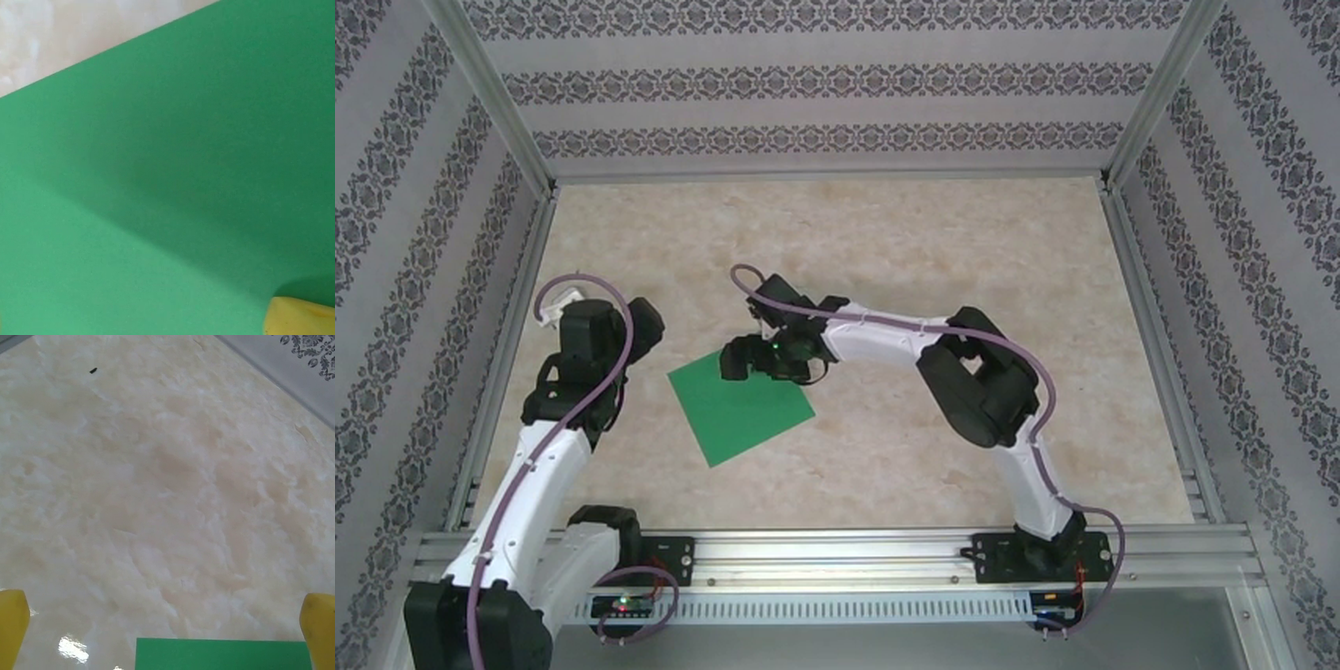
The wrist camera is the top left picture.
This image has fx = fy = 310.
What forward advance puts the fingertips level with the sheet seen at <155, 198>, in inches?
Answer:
Around 1.0 inches
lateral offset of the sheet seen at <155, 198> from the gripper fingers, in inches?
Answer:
0.3 inches to the right
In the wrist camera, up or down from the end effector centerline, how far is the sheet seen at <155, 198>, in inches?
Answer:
1.0 inches up
